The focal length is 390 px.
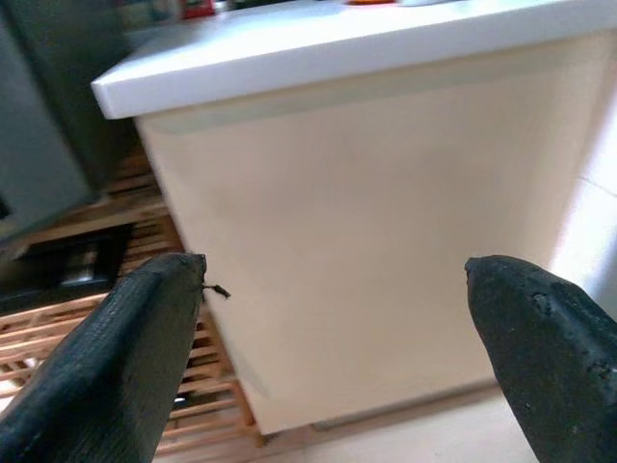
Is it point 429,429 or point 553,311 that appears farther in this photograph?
point 429,429

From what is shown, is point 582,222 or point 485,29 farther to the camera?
point 582,222

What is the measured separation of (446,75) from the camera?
383 mm

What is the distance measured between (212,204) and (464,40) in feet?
0.988

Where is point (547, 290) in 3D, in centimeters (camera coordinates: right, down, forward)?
(4.5, 1.2, 7.3)

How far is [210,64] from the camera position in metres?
0.350

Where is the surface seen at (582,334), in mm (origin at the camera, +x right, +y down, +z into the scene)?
(44, 17, 63)

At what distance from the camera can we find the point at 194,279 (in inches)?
3.70

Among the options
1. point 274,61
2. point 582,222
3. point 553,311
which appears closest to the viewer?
point 553,311

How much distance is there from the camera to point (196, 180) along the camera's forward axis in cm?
41.8

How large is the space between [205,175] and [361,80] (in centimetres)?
18.6

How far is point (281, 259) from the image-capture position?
491 millimetres

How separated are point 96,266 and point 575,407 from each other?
0.649m

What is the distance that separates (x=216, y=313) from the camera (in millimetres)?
545

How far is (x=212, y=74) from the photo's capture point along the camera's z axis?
0.354 m

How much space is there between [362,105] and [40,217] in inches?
14.92

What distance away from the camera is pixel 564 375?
0.065 metres

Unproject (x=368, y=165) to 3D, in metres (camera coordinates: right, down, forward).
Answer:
(0.066, -0.068, 0.430)

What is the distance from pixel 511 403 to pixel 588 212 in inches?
20.36

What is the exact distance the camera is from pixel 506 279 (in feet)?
0.269

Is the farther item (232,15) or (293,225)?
(232,15)

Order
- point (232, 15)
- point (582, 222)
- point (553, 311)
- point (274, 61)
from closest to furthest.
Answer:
1. point (553, 311)
2. point (274, 61)
3. point (582, 222)
4. point (232, 15)
